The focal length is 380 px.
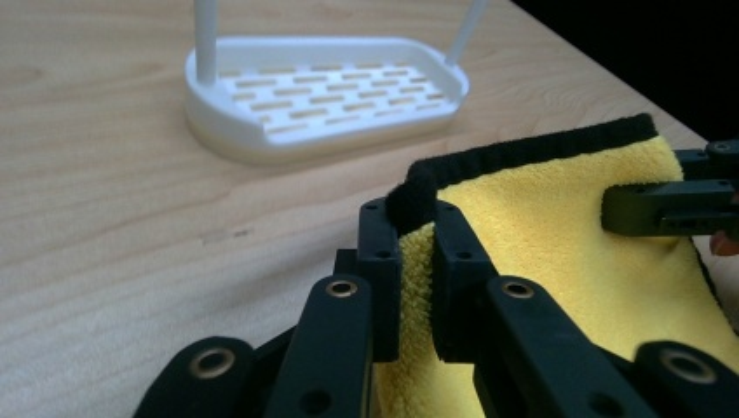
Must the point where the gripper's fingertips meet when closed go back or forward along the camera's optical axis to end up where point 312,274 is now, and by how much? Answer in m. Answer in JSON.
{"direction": "forward", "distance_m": 0.034}

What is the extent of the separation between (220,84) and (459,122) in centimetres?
15.5

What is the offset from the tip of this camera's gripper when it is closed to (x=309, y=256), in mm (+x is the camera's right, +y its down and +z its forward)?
(-34, 12, 38)

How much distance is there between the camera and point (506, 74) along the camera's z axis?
0.334 metres

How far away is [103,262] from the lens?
4.92 inches

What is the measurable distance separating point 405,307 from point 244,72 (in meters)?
0.159

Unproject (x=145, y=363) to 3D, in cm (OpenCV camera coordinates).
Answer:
(-6.6, 4.5, 11.1)

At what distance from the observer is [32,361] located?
0.337 ft

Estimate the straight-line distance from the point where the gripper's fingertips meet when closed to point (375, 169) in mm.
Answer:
89

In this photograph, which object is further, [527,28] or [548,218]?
[527,28]

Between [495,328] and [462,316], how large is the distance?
1.2cm

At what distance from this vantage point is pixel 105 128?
16.1 centimetres

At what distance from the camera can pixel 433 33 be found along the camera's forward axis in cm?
34.3

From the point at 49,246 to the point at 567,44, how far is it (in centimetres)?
52.0

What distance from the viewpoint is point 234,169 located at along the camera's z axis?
16.8 centimetres

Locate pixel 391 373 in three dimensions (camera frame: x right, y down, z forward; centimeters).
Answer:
(0.5, 3.6, 8.2)

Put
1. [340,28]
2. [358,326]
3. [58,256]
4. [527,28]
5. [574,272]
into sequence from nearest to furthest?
[358,326]
[58,256]
[574,272]
[340,28]
[527,28]

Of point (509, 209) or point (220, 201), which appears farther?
point (220, 201)

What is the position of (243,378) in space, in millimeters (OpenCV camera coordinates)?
(-18, 25, 55)

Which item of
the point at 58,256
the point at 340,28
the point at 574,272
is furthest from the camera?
the point at 340,28

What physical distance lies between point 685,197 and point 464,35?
153 mm

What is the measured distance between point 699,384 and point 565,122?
0.976 feet

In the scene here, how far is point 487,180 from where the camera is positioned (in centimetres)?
12.0

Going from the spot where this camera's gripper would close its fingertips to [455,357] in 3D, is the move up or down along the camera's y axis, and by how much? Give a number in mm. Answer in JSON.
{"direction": "down", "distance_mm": 24}

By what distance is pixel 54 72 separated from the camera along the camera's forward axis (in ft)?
0.564

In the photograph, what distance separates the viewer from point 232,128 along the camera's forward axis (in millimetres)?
158

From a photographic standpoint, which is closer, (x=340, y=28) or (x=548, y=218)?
(x=548, y=218)
